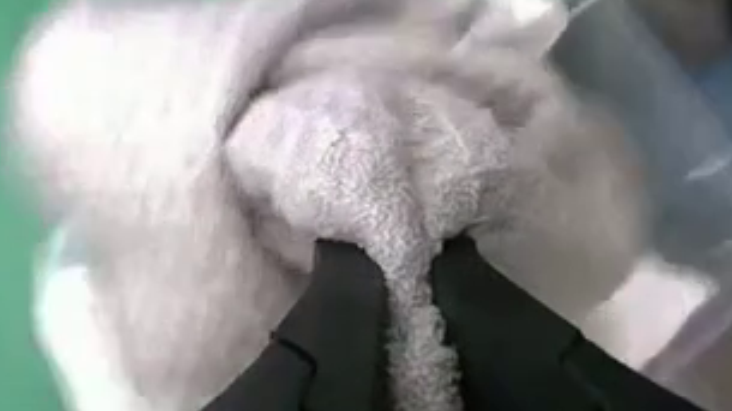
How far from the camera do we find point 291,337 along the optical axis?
0.249ft

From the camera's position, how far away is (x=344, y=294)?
86 mm

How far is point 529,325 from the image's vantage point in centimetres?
7.9

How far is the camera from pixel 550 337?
77 millimetres

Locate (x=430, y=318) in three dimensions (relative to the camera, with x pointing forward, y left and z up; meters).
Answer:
(0.089, -0.007, -0.013)

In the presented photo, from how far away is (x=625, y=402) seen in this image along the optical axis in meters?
0.065

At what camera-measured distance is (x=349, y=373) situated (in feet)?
0.225

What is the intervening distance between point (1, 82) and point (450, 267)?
0.404m

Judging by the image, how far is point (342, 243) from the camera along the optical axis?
4.10 inches

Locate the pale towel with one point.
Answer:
(387, 198)

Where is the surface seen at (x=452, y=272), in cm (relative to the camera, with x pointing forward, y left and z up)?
(9.4, -1.0, -0.8)

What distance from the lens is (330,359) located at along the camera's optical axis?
2.80 inches
